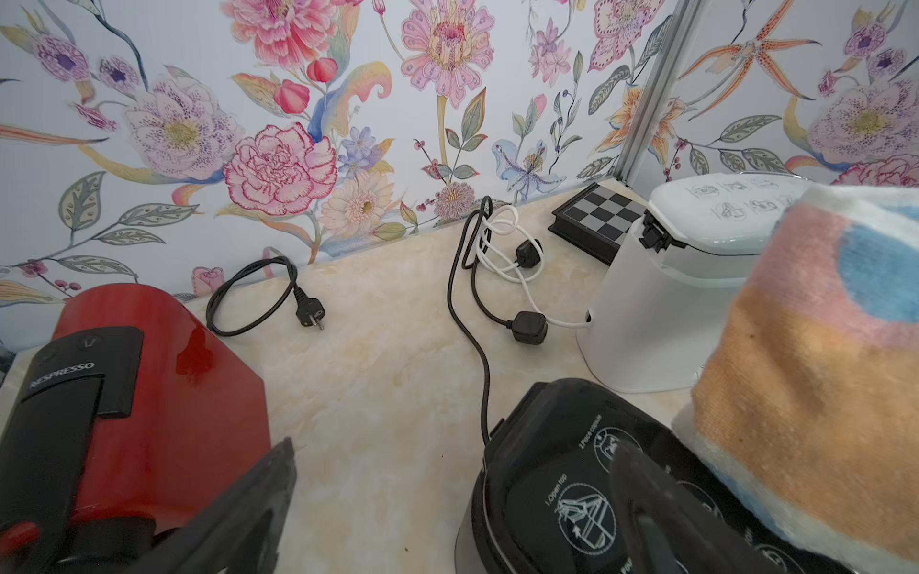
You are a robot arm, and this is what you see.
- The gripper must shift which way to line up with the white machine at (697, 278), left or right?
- right
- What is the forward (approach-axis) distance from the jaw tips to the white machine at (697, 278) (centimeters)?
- approximately 20.0 centimeters
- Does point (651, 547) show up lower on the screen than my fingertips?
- yes
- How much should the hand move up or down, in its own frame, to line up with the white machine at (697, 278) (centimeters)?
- 4.4 centimeters down
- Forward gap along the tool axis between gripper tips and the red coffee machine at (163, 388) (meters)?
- approximately 0.119 meters
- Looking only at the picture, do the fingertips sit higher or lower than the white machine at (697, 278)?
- lower
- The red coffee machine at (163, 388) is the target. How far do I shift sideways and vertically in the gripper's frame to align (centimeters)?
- 21.9 centimeters to the left, 9.0 centimeters down
